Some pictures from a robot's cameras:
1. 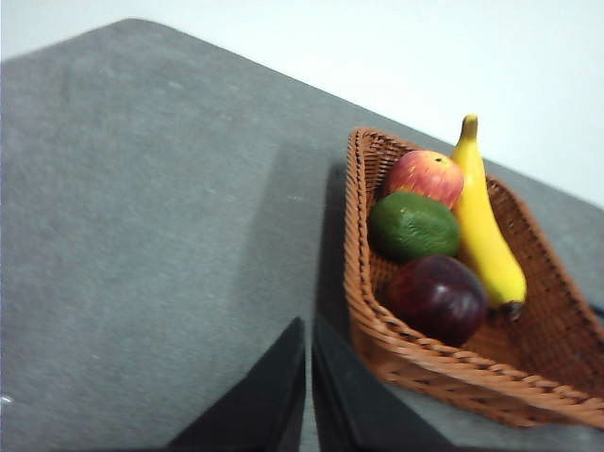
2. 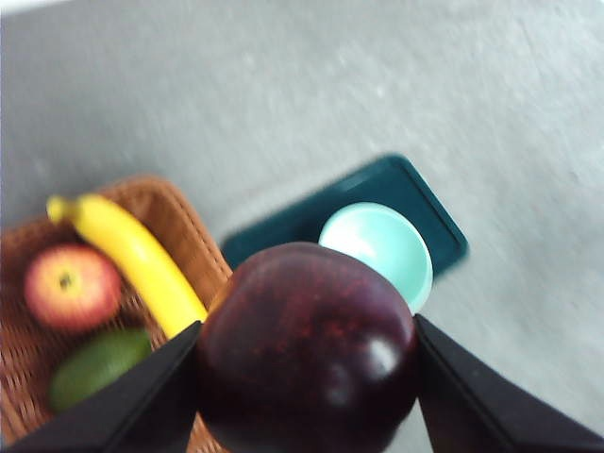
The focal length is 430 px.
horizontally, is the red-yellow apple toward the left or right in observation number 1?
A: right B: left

A

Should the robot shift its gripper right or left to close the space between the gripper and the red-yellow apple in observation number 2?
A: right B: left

B

